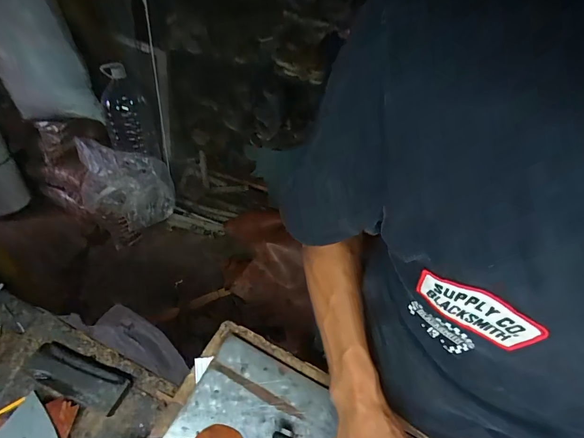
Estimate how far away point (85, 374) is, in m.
0.487
